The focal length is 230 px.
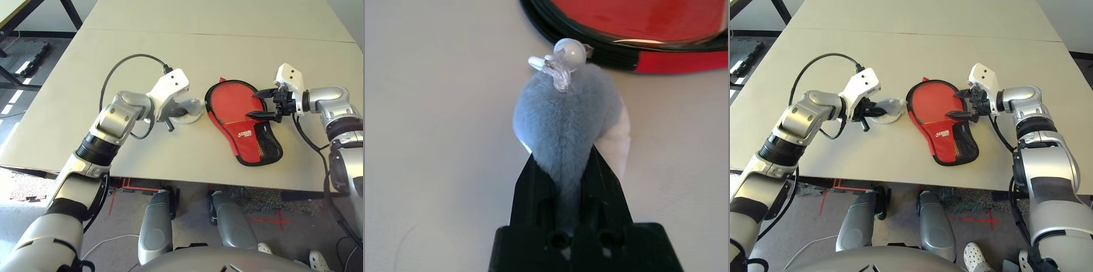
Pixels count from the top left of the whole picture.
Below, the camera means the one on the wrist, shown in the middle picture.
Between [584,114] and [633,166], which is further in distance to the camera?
[633,166]

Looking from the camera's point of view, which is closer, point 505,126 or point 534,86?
point 534,86

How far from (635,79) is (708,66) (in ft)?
0.165

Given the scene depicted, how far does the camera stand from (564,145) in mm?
96

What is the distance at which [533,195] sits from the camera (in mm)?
82

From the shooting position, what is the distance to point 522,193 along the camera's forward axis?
0.084 m

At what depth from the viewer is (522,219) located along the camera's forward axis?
0.073 meters

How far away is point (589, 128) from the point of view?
10.2 centimetres

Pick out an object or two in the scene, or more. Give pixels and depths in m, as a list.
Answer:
- pompom (563, 113): 0.101 m

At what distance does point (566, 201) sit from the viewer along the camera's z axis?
0.298 feet

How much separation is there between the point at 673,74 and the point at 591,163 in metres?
0.113

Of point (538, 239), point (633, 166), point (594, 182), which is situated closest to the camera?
point (538, 239)

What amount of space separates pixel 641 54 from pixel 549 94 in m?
0.092

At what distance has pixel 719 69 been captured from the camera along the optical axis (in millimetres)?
156

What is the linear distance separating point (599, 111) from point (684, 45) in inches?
4.02

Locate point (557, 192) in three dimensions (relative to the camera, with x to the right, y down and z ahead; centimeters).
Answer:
(0.5, 2.3, 9.2)

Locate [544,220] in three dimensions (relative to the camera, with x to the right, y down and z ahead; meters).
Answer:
(-0.001, 0.029, 0.079)

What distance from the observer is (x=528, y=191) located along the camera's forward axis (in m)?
0.084
